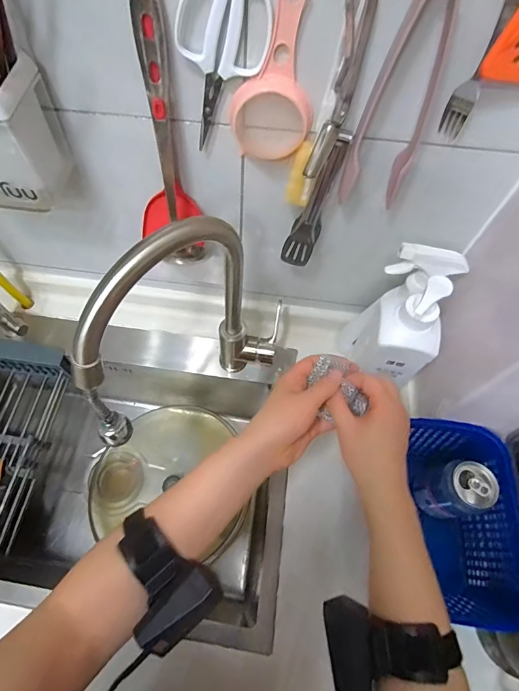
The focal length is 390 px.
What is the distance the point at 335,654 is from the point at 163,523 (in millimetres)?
177

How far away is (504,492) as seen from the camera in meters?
0.525

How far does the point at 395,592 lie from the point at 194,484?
0.618 ft

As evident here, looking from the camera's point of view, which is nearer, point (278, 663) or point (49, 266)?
point (278, 663)

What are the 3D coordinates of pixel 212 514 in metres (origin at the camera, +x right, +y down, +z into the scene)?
(-0.044, 0.149, 0.340)

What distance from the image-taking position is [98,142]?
1.453 ft

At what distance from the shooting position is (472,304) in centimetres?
51.6

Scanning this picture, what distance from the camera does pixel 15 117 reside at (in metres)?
0.342

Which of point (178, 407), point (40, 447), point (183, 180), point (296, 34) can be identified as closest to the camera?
point (296, 34)

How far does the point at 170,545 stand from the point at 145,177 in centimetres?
43.7

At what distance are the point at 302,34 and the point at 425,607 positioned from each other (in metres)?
0.502

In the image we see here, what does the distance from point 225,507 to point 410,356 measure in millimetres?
320

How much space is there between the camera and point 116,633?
1.021 ft

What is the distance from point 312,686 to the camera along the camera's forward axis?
0.486 metres

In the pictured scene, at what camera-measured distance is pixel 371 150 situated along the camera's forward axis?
42.7 cm

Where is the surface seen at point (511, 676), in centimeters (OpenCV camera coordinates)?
(30.9, 41.3, 51.6)

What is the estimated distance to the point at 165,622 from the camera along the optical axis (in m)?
0.290

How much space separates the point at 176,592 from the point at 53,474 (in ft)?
1.956

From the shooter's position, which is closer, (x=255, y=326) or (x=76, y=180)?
(x=76, y=180)

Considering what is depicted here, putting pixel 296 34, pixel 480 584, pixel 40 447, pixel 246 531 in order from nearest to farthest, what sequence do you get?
pixel 296 34
pixel 480 584
pixel 40 447
pixel 246 531

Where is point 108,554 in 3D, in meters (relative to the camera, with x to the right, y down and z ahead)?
(-0.128, 0.174, 0.315)

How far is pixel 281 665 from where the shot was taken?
0.504 meters

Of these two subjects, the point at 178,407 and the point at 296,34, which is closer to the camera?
the point at 296,34
